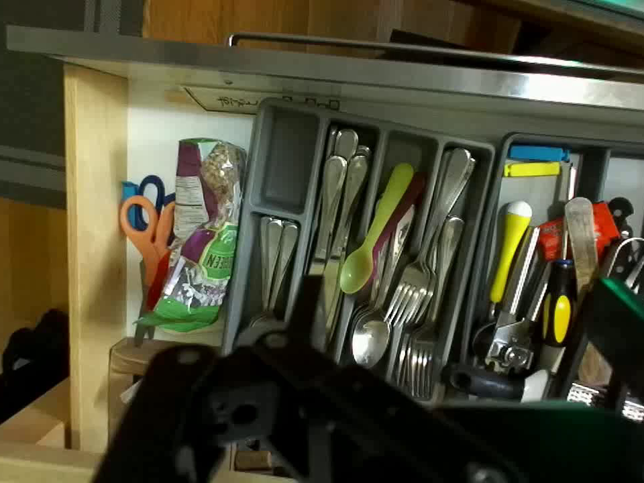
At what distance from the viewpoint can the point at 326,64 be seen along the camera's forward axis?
44.2cm

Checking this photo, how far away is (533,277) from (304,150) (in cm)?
29.1

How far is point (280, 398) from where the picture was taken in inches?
4.38

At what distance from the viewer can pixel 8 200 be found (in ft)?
4.501

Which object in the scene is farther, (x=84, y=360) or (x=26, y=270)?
(x=26, y=270)

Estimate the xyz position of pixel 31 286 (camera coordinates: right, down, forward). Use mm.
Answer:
(-789, 124, 1412)

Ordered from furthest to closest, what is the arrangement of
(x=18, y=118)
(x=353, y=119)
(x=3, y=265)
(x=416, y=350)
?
(x=3, y=265) → (x=18, y=118) → (x=416, y=350) → (x=353, y=119)

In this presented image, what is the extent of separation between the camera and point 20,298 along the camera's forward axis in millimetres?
1424

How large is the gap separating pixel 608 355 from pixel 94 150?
1.733ft

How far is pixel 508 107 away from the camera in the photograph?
0.476 metres

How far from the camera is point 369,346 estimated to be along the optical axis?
0.557 m

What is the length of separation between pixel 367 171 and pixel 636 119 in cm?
27.2

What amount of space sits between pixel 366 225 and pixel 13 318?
4.215 feet

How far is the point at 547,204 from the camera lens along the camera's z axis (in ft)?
1.726

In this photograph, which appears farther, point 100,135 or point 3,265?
point 3,265

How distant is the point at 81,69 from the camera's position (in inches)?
19.94

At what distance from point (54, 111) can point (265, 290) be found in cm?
101.3

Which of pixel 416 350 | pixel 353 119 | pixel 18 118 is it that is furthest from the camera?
pixel 18 118

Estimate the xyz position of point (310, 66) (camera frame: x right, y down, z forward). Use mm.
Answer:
(-10, -157, 444)

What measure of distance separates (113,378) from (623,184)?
0.624m

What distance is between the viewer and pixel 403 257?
0.562 meters

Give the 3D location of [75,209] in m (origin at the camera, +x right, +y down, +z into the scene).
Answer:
(-0.249, -0.032, 0.522)

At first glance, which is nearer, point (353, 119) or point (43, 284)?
point (353, 119)
